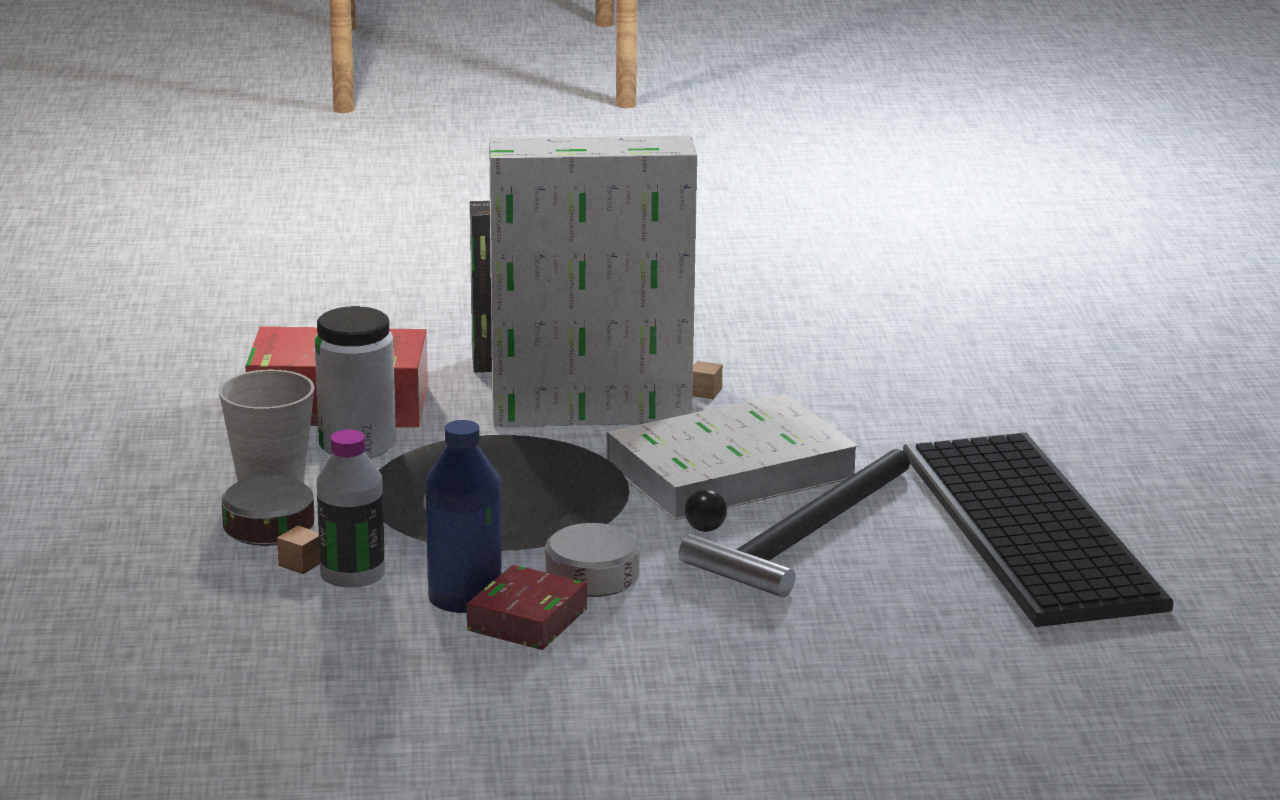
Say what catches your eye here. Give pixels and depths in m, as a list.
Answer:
- cup (268, 422): 2.577 m
- can (266, 508): 2.520 m

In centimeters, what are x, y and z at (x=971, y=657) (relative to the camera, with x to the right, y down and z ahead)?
(28.4, 22.1, 235.4)

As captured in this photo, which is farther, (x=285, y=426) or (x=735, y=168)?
(x=735, y=168)

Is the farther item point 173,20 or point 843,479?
point 173,20

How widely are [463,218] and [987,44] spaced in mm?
1029

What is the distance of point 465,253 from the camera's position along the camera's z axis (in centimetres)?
320.6

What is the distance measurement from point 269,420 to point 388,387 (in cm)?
14.9

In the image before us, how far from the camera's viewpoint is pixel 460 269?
315.9cm

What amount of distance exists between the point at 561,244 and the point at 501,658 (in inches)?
20.16

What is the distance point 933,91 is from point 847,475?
1.237 meters

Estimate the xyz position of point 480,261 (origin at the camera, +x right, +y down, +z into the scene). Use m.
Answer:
(-0.165, -0.143, 2.841)

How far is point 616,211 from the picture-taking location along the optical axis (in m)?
2.681

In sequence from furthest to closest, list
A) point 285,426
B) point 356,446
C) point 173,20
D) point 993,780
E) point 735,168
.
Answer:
point 173,20, point 735,168, point 285,426, point 356,446, point 993,780

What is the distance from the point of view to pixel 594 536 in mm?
2476

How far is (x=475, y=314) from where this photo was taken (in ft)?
9.398

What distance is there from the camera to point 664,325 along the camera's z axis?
273.5cm

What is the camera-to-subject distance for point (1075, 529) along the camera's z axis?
2542 mm

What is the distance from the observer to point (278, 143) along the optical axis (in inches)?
139.91
